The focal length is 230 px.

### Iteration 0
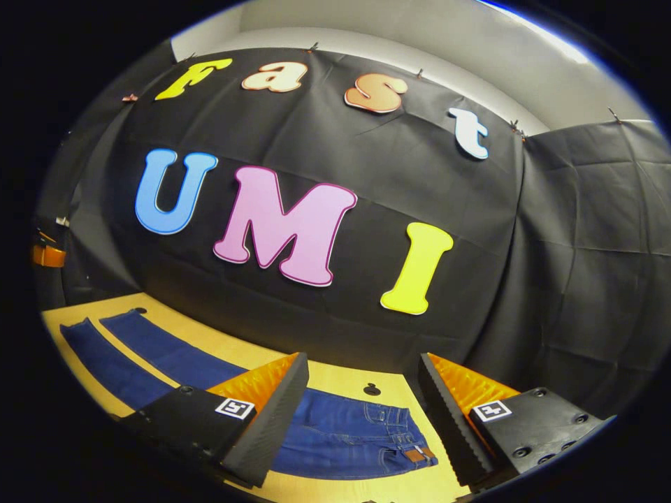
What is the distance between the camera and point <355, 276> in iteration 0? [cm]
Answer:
62.2 cm
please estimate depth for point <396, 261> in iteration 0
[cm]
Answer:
62.7 cm

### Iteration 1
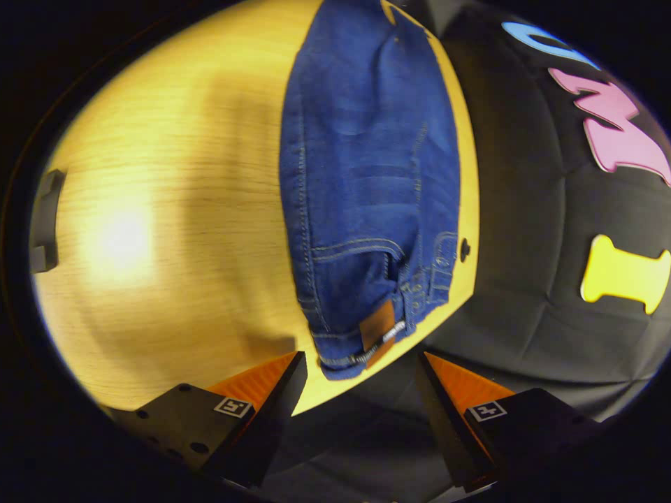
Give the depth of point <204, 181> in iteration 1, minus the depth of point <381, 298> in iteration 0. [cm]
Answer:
-52.9 cm
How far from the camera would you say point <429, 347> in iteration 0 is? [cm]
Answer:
65.9 cm

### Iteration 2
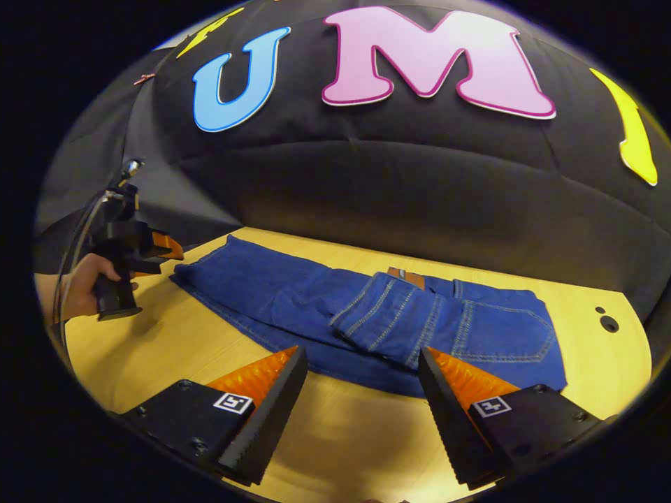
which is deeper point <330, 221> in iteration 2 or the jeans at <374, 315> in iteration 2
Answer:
Point <330, 221> in iteration 2
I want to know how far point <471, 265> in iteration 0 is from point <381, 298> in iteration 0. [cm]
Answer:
34.0 cm

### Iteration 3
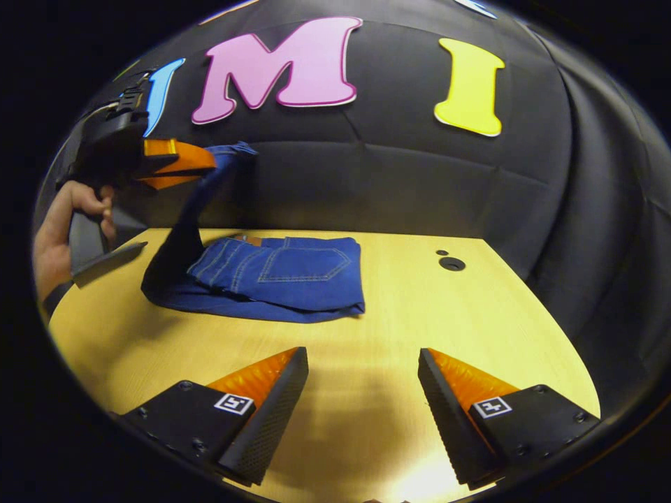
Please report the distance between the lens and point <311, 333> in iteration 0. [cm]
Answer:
63.5 cm
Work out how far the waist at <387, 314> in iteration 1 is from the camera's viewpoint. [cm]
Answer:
16.7 cm
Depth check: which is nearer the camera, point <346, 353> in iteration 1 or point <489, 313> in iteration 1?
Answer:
Point <346, 353> in iteration 1
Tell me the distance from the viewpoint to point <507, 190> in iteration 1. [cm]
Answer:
37.7 cm
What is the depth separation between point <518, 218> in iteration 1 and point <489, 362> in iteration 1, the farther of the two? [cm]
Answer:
7.8 cm
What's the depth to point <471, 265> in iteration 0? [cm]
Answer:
65.1 cm
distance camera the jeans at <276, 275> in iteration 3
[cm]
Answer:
31.3 cm
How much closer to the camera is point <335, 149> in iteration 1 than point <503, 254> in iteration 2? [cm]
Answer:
17.0 cm
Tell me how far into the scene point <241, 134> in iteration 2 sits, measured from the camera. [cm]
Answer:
39.7 cm
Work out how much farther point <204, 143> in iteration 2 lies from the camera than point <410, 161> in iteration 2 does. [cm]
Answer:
15.0 cm
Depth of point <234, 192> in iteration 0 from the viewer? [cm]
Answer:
59.8 cm
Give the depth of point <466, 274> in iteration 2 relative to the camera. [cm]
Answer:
34.6 cm
